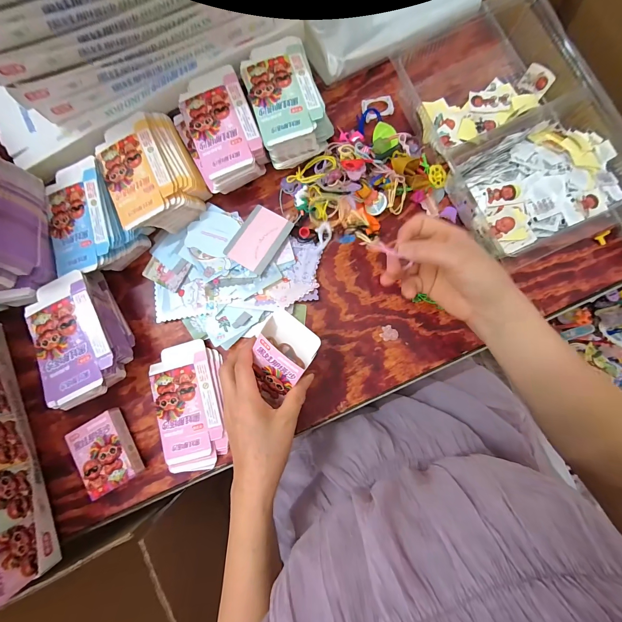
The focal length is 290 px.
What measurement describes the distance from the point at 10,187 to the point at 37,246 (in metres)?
0.07

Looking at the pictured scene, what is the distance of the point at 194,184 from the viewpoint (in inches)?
15.51

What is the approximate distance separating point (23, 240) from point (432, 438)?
1.837 feet

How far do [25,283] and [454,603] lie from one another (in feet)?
1.77

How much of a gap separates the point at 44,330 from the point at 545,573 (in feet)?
1.68

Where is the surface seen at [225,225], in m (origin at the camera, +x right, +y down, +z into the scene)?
(-0.120, -0.121, 0.412)

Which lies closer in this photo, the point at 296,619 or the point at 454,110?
the point at 296,619

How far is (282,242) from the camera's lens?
405mm

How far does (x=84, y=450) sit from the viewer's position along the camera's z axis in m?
0.38

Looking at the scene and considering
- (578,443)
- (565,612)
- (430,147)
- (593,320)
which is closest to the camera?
(565,612)

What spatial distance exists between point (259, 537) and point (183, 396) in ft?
0.63

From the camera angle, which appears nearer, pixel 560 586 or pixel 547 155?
pixel 560 586

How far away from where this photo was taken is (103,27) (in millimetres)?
321

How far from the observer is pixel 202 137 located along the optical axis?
38.5 cm

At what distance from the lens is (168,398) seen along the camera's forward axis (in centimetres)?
39.2

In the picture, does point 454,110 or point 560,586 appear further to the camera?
point 454,110

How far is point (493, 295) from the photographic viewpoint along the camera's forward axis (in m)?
0.27

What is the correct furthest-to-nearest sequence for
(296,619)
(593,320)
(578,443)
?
(593,320), (578,443), (296,619)

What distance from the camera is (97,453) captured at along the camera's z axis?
0.38 metres

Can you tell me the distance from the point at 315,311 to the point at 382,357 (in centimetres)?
11.0

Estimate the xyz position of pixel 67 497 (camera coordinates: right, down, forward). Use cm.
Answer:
(-33.1, 25.3, 39.5)

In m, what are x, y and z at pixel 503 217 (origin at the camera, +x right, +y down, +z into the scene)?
(0.239, -0.116, 0.362)

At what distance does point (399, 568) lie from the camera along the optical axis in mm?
177
